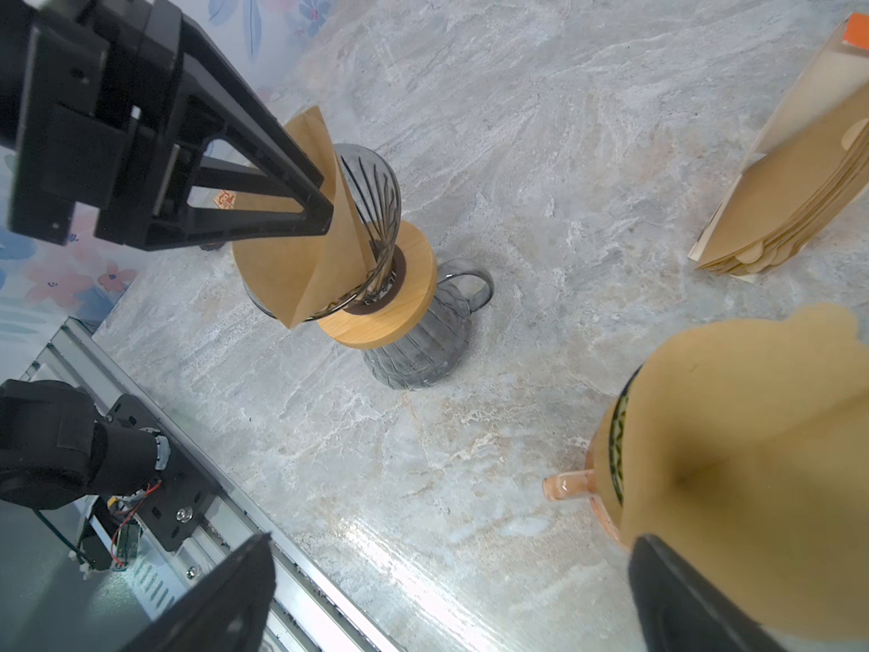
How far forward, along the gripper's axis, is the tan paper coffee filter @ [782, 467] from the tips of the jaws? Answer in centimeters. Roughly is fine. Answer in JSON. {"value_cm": 5}
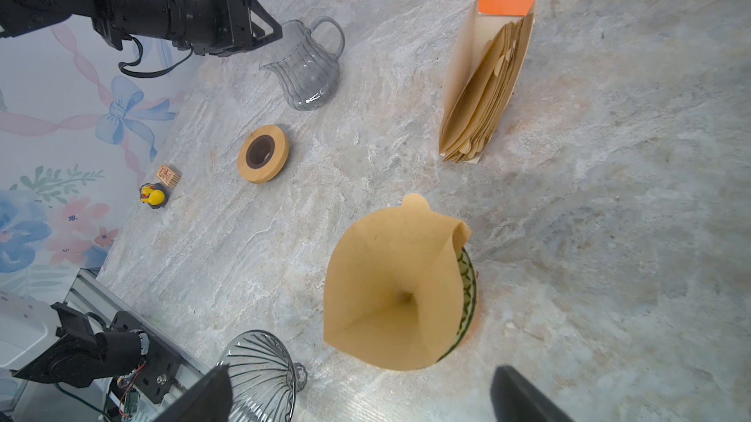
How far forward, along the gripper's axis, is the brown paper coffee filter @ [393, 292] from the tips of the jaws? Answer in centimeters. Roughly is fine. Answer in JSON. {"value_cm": 12}
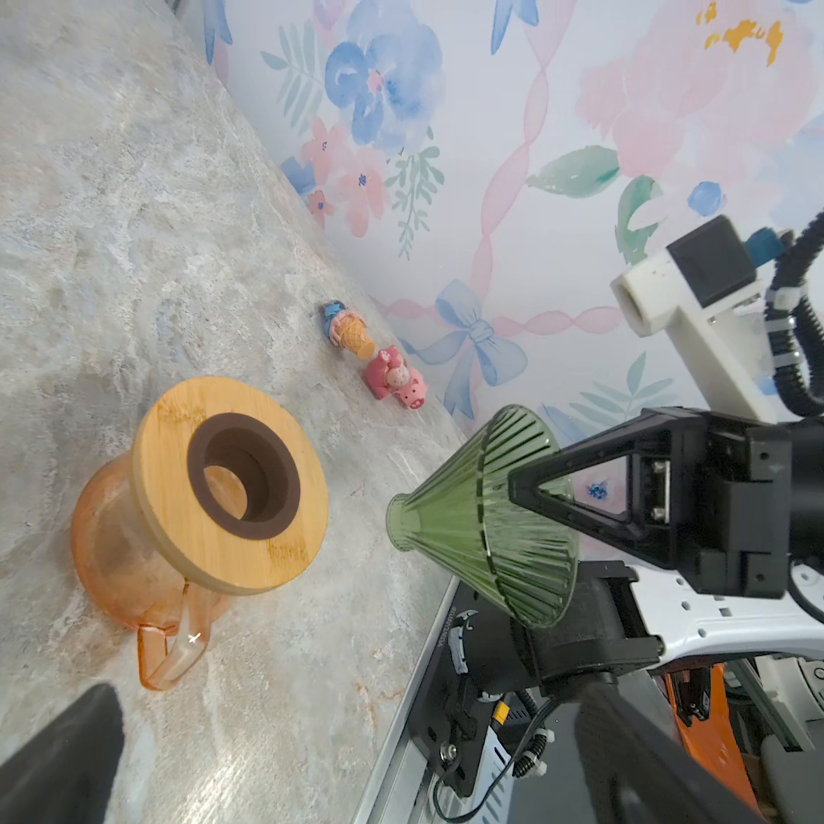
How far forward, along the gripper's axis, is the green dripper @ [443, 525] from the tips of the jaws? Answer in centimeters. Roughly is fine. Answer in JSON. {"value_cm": 14}
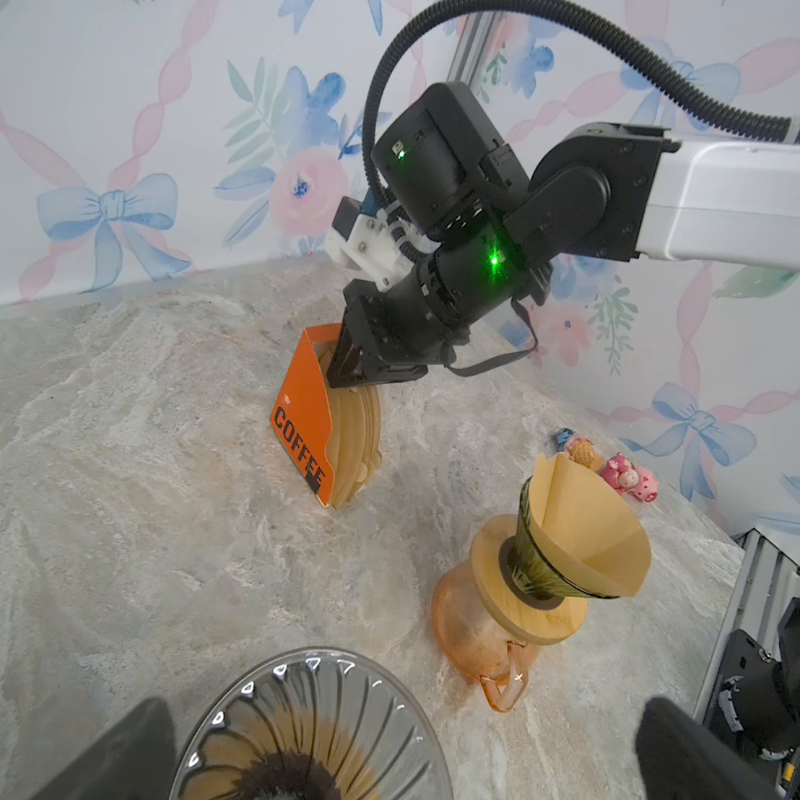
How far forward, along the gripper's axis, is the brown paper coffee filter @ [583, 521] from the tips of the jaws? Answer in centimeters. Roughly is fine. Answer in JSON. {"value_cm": 24}
